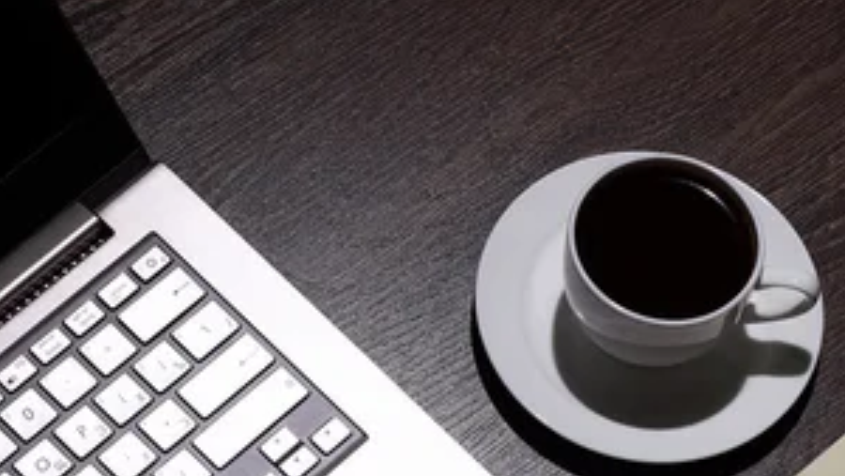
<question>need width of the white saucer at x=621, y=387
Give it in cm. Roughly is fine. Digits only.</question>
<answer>13</answer>
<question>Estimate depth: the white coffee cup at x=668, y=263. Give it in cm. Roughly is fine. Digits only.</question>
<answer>79</answer>
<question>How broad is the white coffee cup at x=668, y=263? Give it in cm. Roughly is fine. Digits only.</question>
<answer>8</answer>
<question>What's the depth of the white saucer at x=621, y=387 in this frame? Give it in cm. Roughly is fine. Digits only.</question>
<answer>82</answer>
